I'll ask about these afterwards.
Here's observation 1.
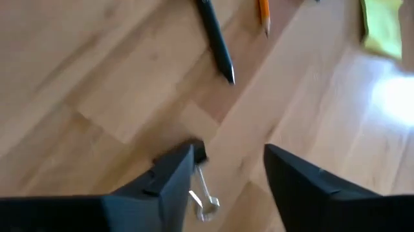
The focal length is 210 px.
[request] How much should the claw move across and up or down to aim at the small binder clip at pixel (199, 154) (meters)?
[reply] Left by 0.02 m, then down by 0.02 m.
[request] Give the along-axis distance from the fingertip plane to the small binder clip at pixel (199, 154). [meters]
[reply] 0.03 m.
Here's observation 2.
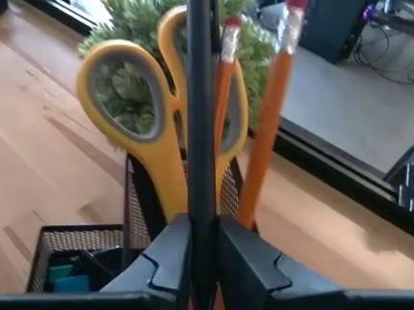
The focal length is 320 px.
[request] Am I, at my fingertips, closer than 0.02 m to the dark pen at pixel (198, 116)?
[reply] No.
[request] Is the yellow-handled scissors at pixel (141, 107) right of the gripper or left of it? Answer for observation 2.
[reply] Left.
